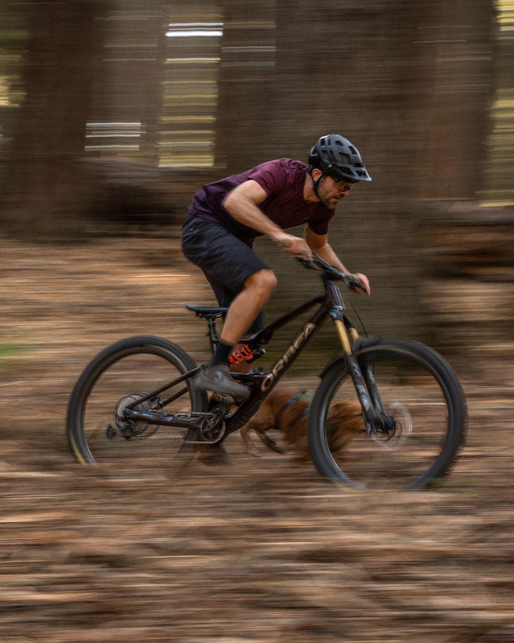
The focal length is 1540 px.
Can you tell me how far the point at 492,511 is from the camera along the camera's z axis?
24.1 feet

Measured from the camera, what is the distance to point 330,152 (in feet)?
26.5

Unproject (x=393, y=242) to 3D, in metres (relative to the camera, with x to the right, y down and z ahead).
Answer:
(1.04, -0.60, 11.75)

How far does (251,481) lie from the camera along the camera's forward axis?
8405 mm

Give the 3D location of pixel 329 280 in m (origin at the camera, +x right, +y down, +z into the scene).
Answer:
(0.40, -0.22, 8.40)

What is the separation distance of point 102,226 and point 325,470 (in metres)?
12.0

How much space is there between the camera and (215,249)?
28.0 ft

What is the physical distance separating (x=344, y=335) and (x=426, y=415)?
2.05ft

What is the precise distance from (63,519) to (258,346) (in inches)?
79.7

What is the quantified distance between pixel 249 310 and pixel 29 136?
11335 millimetres

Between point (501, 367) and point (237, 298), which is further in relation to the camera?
point (501, 367)

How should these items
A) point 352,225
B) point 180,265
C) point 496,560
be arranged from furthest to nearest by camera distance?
point 180,265
point 352,225
point 496,560

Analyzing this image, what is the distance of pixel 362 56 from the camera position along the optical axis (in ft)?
36.8

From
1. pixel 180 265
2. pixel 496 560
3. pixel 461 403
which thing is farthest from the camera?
pixel 180 265

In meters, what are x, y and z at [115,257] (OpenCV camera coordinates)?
(-1.66, -0.75, 18.06)

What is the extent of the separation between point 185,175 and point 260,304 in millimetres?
13152

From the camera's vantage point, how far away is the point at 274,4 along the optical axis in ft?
38.9

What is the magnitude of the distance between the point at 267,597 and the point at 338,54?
20.7ft

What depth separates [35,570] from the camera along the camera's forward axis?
630 centimetres

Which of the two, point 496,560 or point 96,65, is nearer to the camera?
point 496,560

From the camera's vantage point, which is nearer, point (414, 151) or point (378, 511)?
point (378, 511)

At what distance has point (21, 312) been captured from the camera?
1505 cm

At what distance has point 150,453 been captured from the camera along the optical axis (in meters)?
9.39
